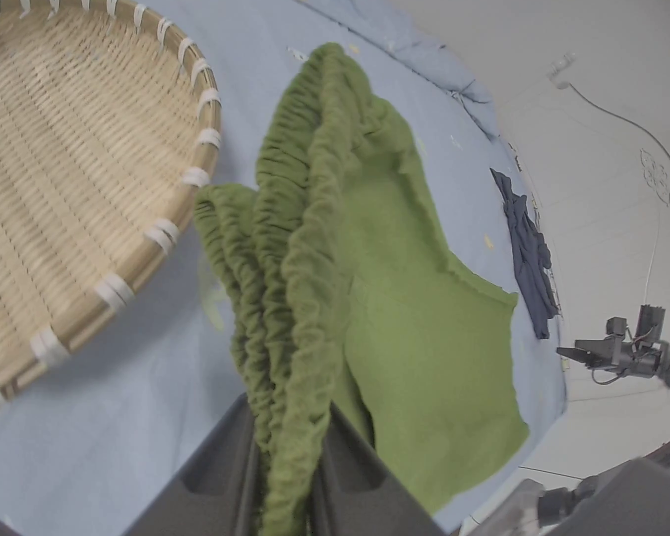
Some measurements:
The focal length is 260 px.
How far away from the viewer does pixel [214, 411] sit in meters? 0.132 meters.
Where along the depth axis is pixel [120, 453], counting from the camera in meters? 0.091 meters.
Give the depth of pixel [55, 266] relative to the camera. Give it in meters. 0.090 meters.
what depth is pixel [130, 49] at
Give it in meters. 0.107 meters.
Looking at this photo, would you say pixel [63, 187] is nearer to the camera than pixel [510, 257]? Yes.
Give me the range from the camera to pixel [144, 471]. Give it in meters. 0.096 meters.
